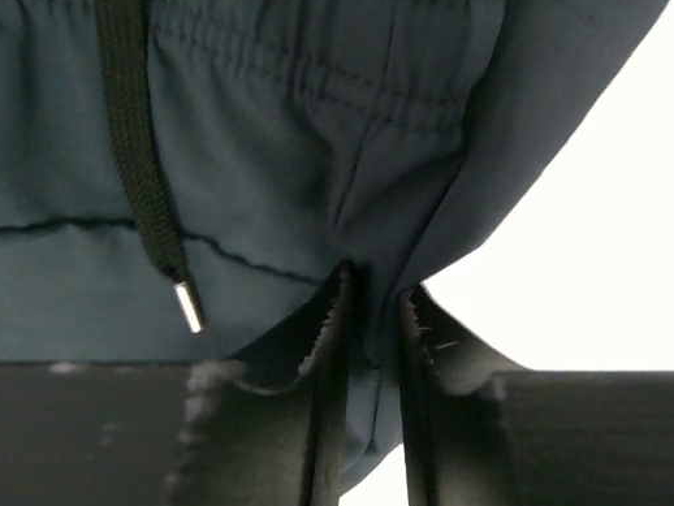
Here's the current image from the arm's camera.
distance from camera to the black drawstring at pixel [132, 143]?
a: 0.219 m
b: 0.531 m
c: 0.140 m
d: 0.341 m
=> c
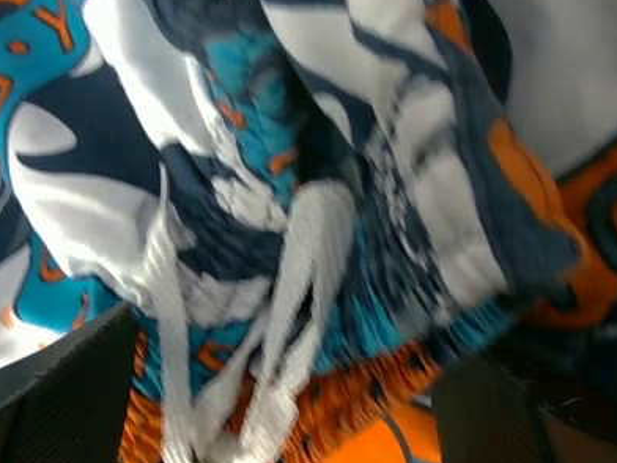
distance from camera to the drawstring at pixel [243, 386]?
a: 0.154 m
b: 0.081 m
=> a
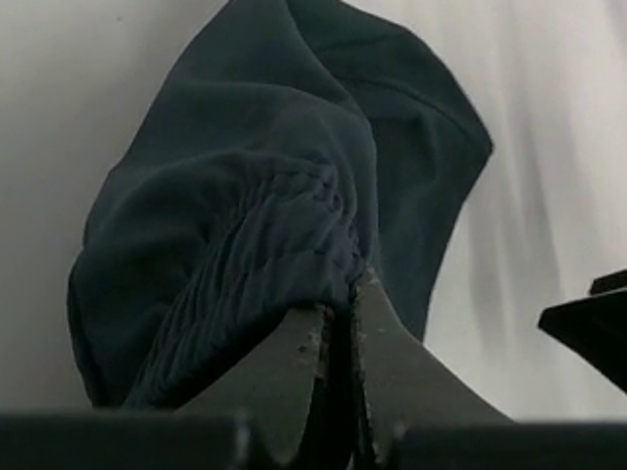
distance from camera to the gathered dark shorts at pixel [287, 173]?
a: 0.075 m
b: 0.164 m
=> b
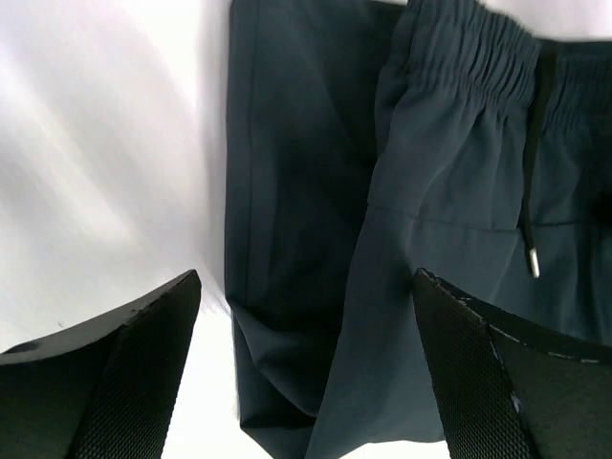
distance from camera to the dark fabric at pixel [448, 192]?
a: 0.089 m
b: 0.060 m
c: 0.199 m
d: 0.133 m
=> c
